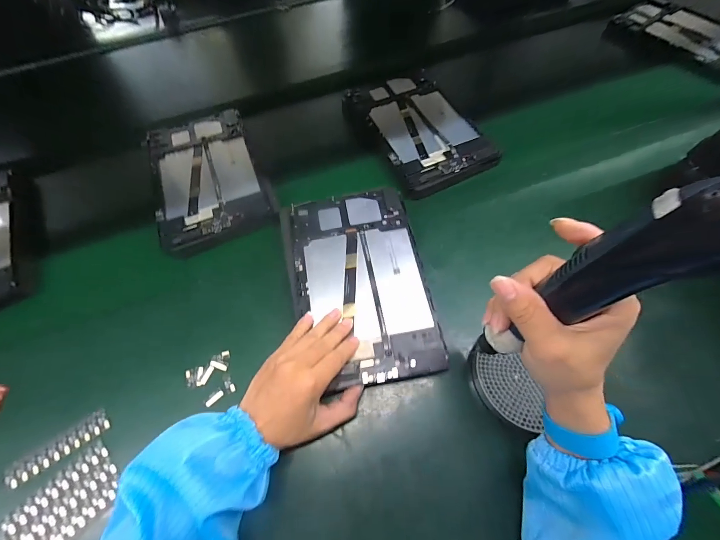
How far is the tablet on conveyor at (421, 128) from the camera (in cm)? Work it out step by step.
Edge pixels: (366, 84), (448, 187)
Real size ≈ 21.1 cm
Size in the image = sqrt((448 - 366)^2 + (187 - 84)^2) = 132 px
Focal length ≈ 330 px
Depth = focal length * real size / size in the image = 330 * 21.1 / 132 = 52.8 cm
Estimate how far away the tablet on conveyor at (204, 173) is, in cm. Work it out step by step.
Edge pixels: (172, 127), (216, 244)
Real size ≈ 18.7 cm
Size in the image = sqrt((216 - 172)^2 + (244 - 127)^2) = 125 px
Depth = focal length * real size / size in the image = 330 * 18.7 / 125 = 49.4 cm
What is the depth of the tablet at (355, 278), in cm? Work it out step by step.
Edge pixels: (330, 198), (386, 383)
Real size ≈ 22.8 cm
Size in the image = sqrt((386 - 330)^2 + (383 - 198)^2) = 193 px
Depth = focal length * real size / size in the image = 330 * 22.8 / 193 = 39.0 cm
